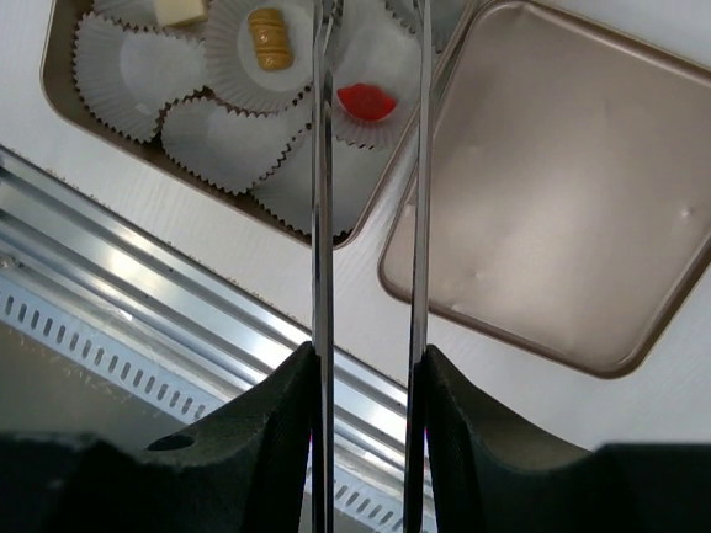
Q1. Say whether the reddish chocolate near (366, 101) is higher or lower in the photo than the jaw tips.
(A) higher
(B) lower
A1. A

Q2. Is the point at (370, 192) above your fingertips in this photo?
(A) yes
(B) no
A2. A

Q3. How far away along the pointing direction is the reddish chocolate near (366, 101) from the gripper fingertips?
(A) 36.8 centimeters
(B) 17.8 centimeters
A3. B

